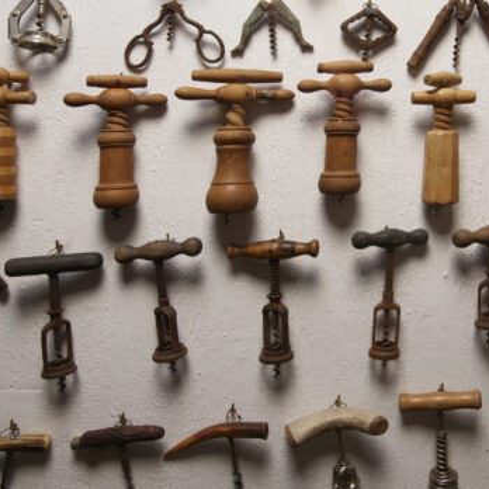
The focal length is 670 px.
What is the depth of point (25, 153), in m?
0.83
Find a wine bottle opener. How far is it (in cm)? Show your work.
Pixel: (233, 134)
Opposite edges: (226, 217), (236, 69)
Apparent size = √((236 - 226)² + (217 - 69)²) = 148 px
Real size ≈ 17.1 cm
Distance from the camera = focal length · real size / apparent size = 670 · 17.1 / 148 = 77.4 cm
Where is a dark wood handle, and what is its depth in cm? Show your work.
Pixel: (54, 264)
Opposite edges: (6, 269), (101, 259)
Apparent size = √((101 - 6)² + (269 - 259)²) = 96 px
Real size ≈ 11.4 cm
Distance from the camera = focal length · real size / apparent size = 670 · 11.4 / 96 = 79.6 cm
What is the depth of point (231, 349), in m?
0.85
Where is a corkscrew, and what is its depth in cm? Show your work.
Pixel: (56, 323)
Opposite edges: (56, 242), (59, 391)
Apparent size = √((59 - 56)² + (391 - 242)²) = 149 px
Real size ≈ 18.0 cm
Distance from the camera = focal length · real size / apparent size = 670 · 18.0 / 149 = 80.9 cm
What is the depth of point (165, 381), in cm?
85.0
